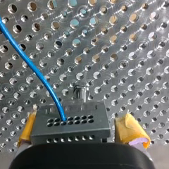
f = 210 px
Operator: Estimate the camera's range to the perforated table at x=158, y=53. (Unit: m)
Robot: approx. 0.236 meters
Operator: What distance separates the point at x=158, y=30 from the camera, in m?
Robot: approx. 0.224 meters
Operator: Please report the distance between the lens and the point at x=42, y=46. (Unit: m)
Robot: approx. 0.234 meters
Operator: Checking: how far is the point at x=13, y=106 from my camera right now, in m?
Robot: approx. 0.270 meters
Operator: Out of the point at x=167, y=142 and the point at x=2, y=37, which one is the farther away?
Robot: the point at x=167, y=142
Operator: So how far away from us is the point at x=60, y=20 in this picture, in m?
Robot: approx. 0.219 meters
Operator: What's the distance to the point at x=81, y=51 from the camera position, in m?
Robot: approx. 0.235 meters
